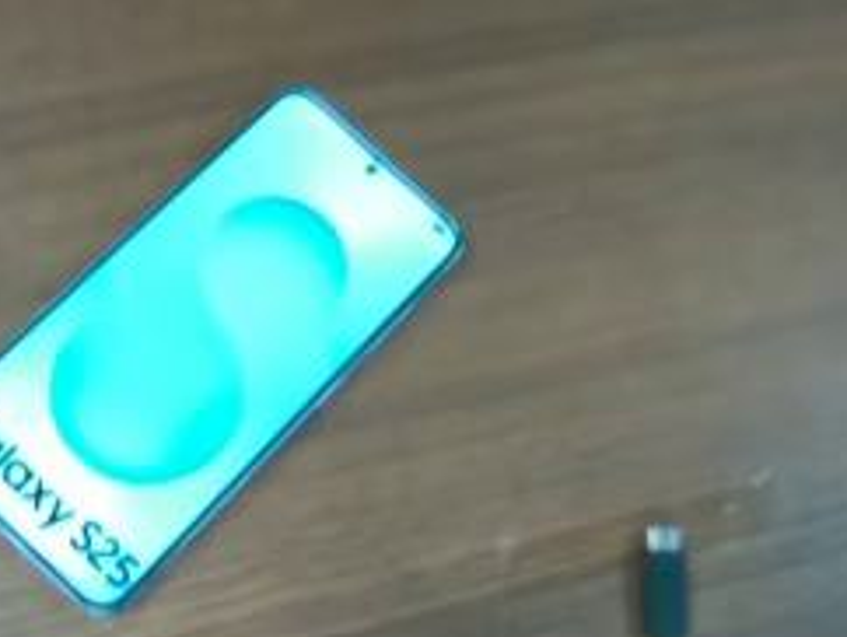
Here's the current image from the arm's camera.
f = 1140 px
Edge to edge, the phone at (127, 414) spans 3 in.
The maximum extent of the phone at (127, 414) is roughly 6 in.
